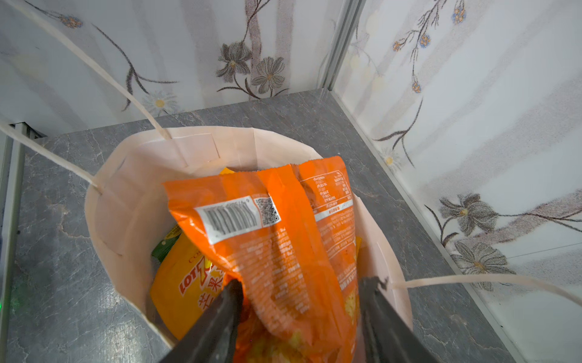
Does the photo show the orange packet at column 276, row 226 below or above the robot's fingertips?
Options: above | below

above

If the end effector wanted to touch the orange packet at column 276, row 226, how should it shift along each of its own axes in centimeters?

1.1 cm left, 1.6 cm up, 2.5 cm forward

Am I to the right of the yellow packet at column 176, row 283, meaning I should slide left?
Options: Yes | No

Yes

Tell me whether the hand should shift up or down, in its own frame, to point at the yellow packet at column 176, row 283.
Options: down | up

down

